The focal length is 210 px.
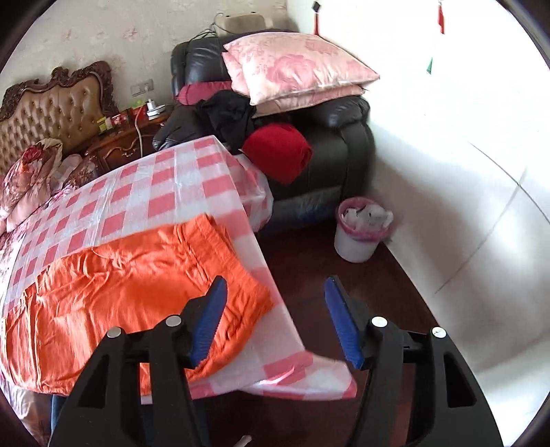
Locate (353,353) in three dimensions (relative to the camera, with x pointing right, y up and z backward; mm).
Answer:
(30, -49, -68)

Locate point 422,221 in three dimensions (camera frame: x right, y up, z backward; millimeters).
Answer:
(585, 24, -701)

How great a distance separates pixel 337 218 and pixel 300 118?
0.485 meters

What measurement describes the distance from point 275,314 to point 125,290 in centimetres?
19.2

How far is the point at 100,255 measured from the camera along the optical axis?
237mm

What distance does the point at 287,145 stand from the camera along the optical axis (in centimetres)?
64.6

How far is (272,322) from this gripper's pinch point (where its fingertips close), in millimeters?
106

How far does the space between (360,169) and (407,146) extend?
249 millimetres

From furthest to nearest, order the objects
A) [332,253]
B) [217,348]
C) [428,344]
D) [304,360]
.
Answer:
1. [332,253]
2. [304,360]
3. [217,348]
4. [428,344]

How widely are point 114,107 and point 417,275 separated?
2131 mm

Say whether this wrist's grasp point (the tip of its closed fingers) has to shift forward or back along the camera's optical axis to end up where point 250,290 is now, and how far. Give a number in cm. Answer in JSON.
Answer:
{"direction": "forward", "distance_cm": 5.3}

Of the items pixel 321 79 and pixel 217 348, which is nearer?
pixel 217 348

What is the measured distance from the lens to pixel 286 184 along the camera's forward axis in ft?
2.500

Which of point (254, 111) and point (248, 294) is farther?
point (254, 111)

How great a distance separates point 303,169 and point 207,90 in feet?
2.113

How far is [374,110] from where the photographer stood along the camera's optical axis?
29.65 inches

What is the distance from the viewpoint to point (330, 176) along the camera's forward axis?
0.835m

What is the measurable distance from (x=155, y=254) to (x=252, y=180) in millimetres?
491

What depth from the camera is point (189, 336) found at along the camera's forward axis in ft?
0.219

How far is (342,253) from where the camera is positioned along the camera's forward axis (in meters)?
0.954

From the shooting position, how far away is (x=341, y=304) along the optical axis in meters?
0.089

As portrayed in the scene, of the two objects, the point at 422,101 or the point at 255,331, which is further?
the point at 422,101

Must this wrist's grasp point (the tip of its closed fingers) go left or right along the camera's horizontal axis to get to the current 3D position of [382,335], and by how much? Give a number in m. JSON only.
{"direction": "right", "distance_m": 0.038}

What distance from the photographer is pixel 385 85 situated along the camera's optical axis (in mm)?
627

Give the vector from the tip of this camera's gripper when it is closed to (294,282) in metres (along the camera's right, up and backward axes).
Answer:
(0.077, -0.201, -0.777)

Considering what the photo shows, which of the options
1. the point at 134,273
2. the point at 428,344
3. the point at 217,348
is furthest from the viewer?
the point at 134,273

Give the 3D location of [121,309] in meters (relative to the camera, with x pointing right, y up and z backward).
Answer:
(-0.179, -0.094, -0.182)
